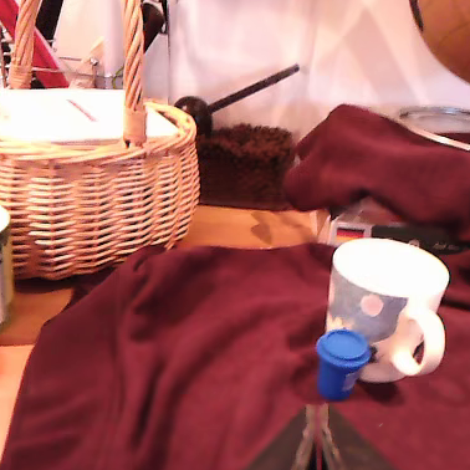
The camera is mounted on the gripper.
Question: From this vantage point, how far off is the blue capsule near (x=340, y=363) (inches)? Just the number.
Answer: 14.4

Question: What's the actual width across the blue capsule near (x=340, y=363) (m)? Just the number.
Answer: 0.032

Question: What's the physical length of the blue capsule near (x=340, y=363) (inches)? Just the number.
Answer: 1.9

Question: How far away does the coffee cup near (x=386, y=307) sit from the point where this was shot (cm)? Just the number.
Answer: 37.5

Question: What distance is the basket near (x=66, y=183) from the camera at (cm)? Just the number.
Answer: 41.1

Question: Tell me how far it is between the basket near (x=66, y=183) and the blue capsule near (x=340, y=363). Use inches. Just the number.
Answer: 9.4

